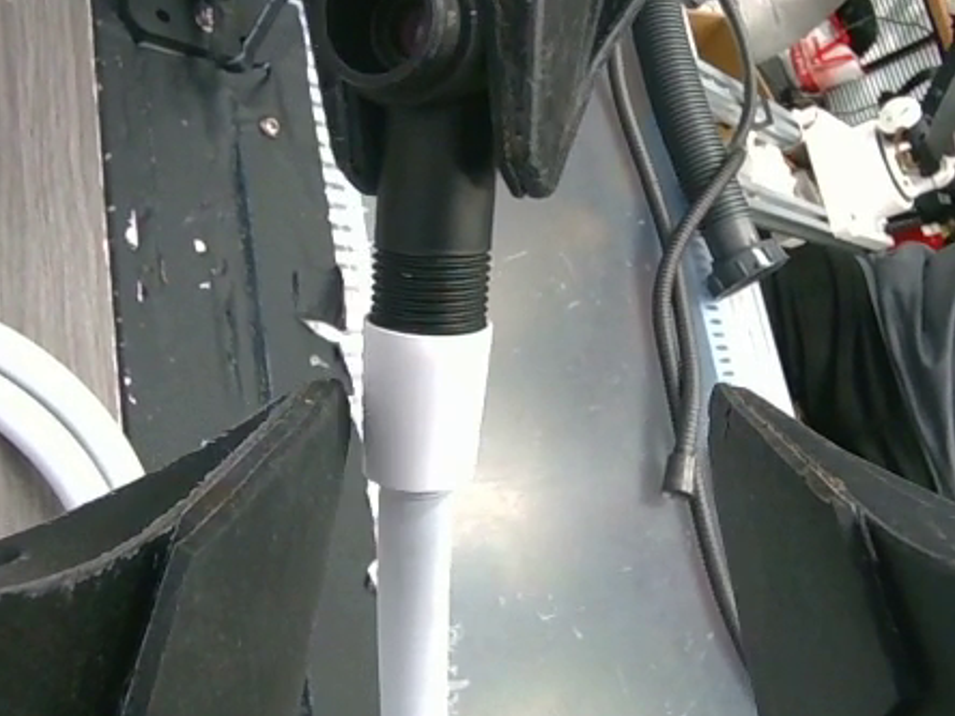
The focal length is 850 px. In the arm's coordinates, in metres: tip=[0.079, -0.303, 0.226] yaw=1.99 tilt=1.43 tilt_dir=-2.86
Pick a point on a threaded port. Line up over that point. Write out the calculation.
Threaded port: at (424, 293)
Spot straight below the gripper: (52, 554)
Error right in the picture ≈ -0.026 m (as if seen from straight overhead; perspective puts the point's pixel right of the landing spot)
Error up in the picture ≈ 0.008 m
Picture right, in the arm's axes = (cos(yaw), sin(yaw)) = (cos(1.99), sin(1.99)) = (-0.407, 0.913)
Picture up, in the arm's axes = (-sin(yaw), cos(yaw)) = (-0.913, -0.407)
Move = error right * picture right + error up * picture up = -0.026 * (-0.407, 0.913) + 0.008 * (-0.913, -0.407) = (0.003, -0.027) m
New position = tip + move = (0.079, -0.303) + (0.003, -0.027) = (0.082, -0.330) m
Length of the move = sqrt(0.003^2 + (-0.027)^2) = 0.027 m
Already lined up (within 0.02 m)? 0.027 >= 0.02, so no
